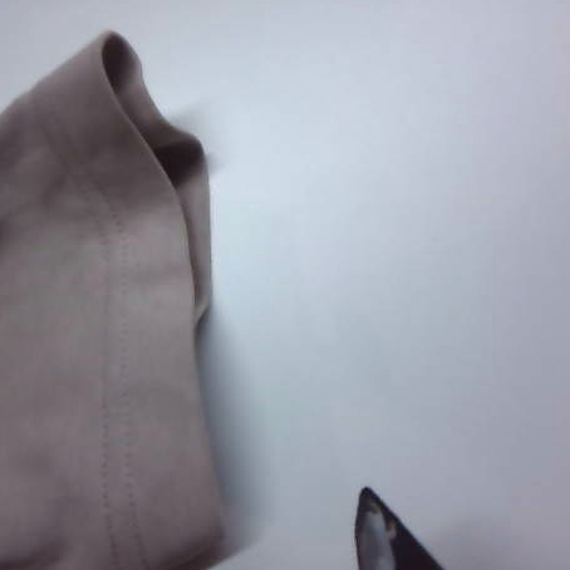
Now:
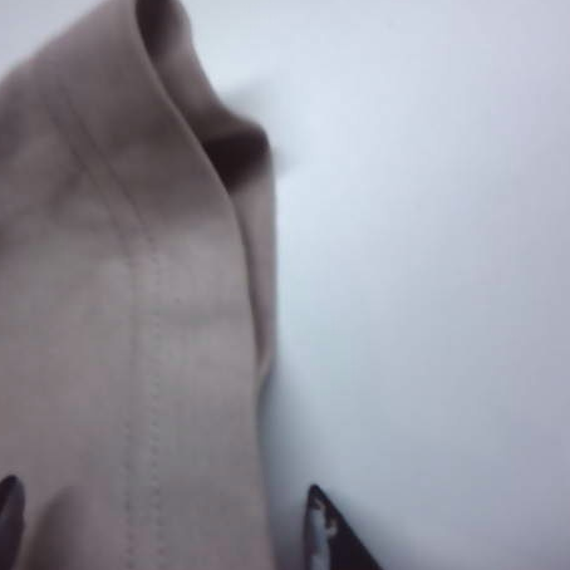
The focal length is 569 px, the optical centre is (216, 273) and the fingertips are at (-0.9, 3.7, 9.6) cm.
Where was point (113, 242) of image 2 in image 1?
[91, 226]
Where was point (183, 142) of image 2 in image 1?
[140, 149]
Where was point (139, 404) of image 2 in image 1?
[112, 339]
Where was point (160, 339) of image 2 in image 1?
[126, 293]
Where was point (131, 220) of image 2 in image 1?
[103, 208]
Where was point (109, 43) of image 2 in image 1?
[85, 79]
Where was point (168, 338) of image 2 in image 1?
[132, 292]
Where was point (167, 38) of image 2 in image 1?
[126, 76]
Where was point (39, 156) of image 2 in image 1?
[35, 163]
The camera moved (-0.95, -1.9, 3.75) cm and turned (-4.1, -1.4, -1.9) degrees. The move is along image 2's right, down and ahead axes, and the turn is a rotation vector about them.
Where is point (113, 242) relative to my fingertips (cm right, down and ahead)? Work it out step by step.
Same point in image 1: (91, 226)
Lens distortion: small
Corrected for the turn = (91, 226) rotated by (4.1, 1.4, 1.9) degrees = (107, 181)
Parallax in y = 181 − 242 = -61 px
Pixels from centre = 181 − 273 = -92 px
Depth = (focal length × move down − pixels from centre × move ahead) / parallax = (569 × (-1.9) − (-92) × 3.75) / (-61) = (-1081.1 − (-345)) / (-61) = -736.1 / (-61) = 12.1 cm
Right of the camera = (x − centre x) × depth / focal length = (113 − 216) × 12.1 / 569 = -2.2 cm
Down from the camera = (y − centre y) × depth / focal length = (242 − 273) × 12.1 / 569 = -0.7 cm
Offset = (right, down, depth) − fingertips = (-2.2, -0.7, 12.1) − (-0.9, 3.7, 9.6) = (-1.3, -4.4, 2.5) cm
If I closed now, would that point be between the fingertips? no
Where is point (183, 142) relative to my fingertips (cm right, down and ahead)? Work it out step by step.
Same point in image 1: (140, 149)
Lens distortion: small
Corrected for the turn = (140, 149) rotated by (4.1, 1.4, 1.9) degrees = (158, 104)
Parallax in y = 104 − 142 = -38 px
Pixels from centre = 104 − 273 = -169 px
Depth = (focal length × move down − pixels from centre × move ahead) / parallax = (569 × (-1.9) − (-169) × 3.75) / (-38) = (-1081.1 − (-633.75)) / (-38) = -447.35 / (-38) = 11.8 cm
Right of the camera = (x − centre x) × depth / focal length = (183 − 216) × 11.8 / 569 = -0.7 cm
Down from the camera = (y − centre y) × depth / focal length = (142 − 273) × 11.8 / 569 = -2.7 cm
Offset = (right, down, depth) − fingertips = (-0.7, -2.7, 11.8) − (-0.9, 3.7, 9.6) = (0.2, -6.4, 2.2) cm
If I closed now, would that point be between the fingertips? no
